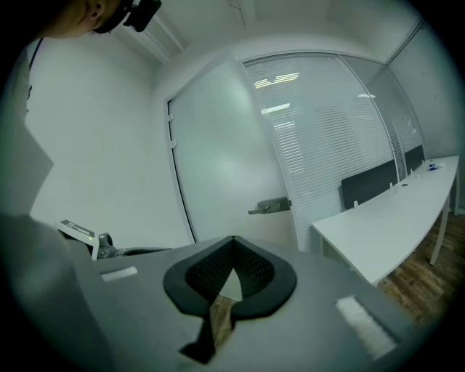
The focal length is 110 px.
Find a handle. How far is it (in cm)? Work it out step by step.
Location: (270, 206)
Edges: (255, 208), (290, 202)
Size in the image = sqrt((290 - 255)^2 + (208 - 202)^2) = 36 px
Actual size: about 25.7 cm
Distance from the camera = focal length * actual size / size in the image = 110 * 25.7 / 36 = 78.5 cm
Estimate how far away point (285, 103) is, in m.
0.707
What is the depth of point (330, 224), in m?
0.537
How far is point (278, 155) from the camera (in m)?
0.723
